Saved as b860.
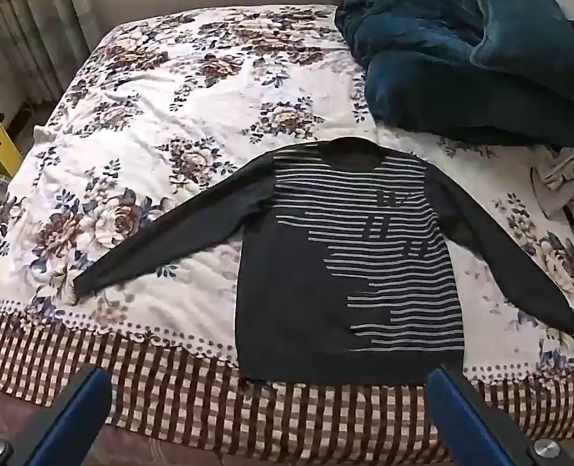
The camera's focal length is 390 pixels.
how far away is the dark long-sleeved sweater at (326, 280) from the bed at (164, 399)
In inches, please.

14.9 inches

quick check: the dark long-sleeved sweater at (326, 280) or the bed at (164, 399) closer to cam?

The bed

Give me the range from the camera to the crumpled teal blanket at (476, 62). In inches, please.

32.6 inches

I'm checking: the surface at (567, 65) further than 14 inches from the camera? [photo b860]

Yes

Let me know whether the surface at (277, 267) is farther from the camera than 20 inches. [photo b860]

Yes

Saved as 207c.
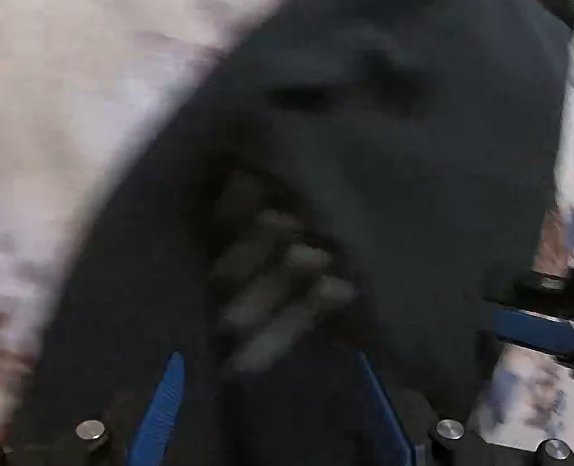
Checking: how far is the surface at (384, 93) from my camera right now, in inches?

7.9 inches

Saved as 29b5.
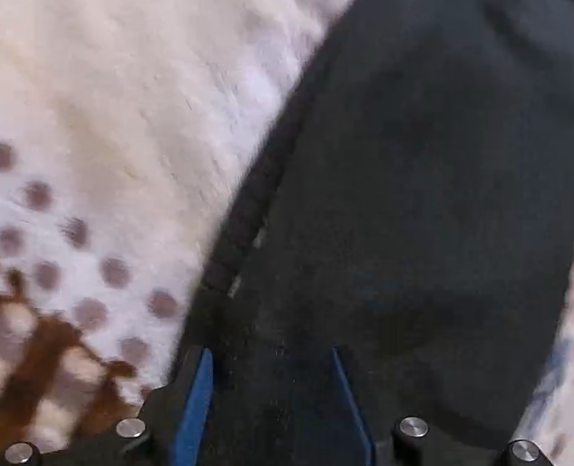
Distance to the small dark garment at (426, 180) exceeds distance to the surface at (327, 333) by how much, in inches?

0.9 inches

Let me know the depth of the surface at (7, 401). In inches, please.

3.9 inches

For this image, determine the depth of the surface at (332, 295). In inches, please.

6.0 inches

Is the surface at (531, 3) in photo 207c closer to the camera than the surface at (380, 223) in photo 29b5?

No

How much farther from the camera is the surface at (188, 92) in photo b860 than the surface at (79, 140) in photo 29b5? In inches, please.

39.7 inches

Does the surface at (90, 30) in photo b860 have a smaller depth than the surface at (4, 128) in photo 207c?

No

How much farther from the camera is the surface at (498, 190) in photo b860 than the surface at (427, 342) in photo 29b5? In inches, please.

28.5 inches

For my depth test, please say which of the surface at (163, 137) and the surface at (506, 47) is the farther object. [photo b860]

The surface at (163, 137)

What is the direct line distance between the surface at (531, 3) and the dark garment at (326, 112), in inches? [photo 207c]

13.4 inches

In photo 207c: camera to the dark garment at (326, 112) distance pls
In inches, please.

7.2 inches

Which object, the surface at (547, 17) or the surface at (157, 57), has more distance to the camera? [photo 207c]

The surface at (547, 17)

